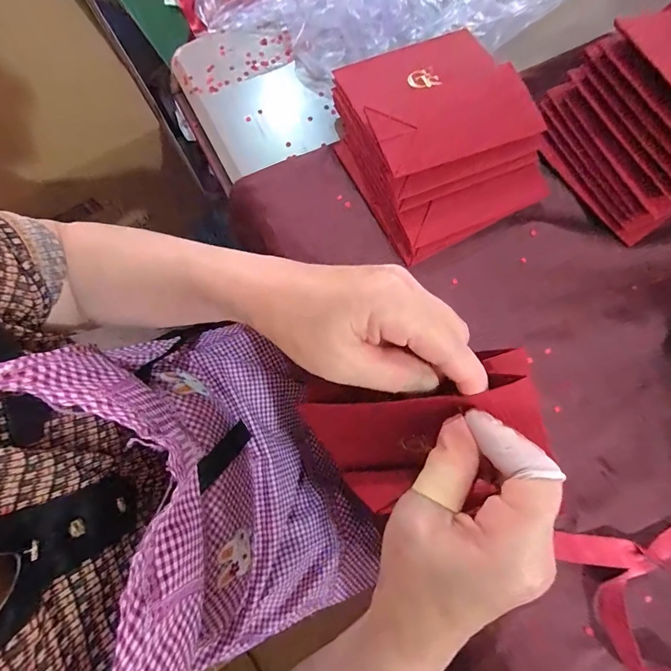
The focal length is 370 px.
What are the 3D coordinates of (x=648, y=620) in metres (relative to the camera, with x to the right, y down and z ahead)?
(0.237, 0.215, 0.283)

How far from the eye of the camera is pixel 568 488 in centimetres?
29.6

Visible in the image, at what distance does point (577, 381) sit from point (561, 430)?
0.146 feet

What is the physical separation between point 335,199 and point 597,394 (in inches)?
11.22

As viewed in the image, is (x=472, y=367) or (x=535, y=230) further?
(x=535, y=230)

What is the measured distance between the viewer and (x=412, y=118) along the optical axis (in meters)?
0.31

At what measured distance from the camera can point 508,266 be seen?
1.119 feet

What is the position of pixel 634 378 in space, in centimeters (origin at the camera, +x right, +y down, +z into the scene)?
(25.3, 3.6, 31.6)

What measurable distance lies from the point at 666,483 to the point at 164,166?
2.264 ft

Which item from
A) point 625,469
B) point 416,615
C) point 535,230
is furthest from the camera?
point 535,230

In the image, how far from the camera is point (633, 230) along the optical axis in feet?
1.09

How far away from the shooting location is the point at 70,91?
47.9 cm

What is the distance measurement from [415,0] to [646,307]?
1.215ft

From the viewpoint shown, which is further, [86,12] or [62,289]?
[86,12]

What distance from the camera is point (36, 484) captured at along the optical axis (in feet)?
0.64

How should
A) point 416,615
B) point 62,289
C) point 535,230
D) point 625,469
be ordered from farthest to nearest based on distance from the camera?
point 535,230 > point 625,469 > point 62,289 > point 416,615

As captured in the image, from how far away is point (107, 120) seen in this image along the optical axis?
0.55 metres

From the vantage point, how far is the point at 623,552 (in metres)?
0.28

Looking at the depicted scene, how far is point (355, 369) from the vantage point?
0.615 feet

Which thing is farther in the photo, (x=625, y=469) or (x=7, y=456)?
(x=625, y=469)

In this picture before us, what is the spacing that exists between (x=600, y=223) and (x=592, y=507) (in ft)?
0.81

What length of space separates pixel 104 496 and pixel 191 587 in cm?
8.4

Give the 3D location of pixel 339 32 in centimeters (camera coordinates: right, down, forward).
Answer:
(0.4, -30.8, 38.1)
